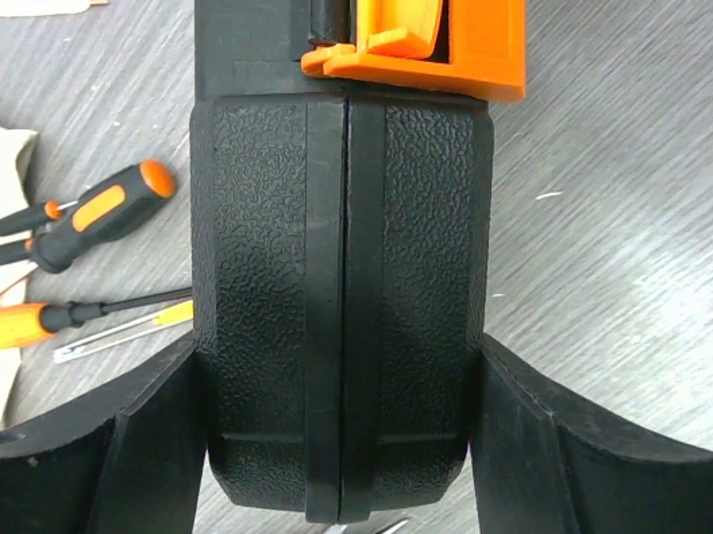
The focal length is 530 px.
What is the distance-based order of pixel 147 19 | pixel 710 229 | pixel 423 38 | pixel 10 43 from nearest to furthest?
1. pixel 423 38
2. pixel 710 229
3. pixel 147 19
4. pixel 10 43

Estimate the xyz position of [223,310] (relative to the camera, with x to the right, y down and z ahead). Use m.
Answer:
(-0.028, 0.009, 0.112)

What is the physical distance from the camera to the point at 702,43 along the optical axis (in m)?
0.208

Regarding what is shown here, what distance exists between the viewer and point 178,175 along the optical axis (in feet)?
0.964

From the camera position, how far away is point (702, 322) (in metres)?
0.215

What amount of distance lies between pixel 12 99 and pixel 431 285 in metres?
0.340

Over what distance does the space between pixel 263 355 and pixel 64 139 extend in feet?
0.917

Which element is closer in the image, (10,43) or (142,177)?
(142,177)

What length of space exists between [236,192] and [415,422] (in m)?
0.063

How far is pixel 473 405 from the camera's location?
0.122m

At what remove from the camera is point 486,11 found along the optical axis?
106 millimetres

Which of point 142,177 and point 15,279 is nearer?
point 142,177

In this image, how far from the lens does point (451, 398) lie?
0.119 m

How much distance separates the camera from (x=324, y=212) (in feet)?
0.351

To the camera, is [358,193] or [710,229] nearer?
[358,193]

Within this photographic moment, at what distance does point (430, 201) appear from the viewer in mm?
111

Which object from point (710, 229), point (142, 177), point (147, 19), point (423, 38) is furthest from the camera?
point (147, 19)

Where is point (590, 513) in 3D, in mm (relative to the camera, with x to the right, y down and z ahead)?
(30, 31, 66)

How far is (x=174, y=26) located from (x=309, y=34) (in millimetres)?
222

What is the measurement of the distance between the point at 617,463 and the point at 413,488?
0.232 feet

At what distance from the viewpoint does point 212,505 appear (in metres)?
0.302

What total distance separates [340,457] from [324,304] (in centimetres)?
3.5

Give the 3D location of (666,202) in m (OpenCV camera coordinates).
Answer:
(0.125, -0.026, 0.216)
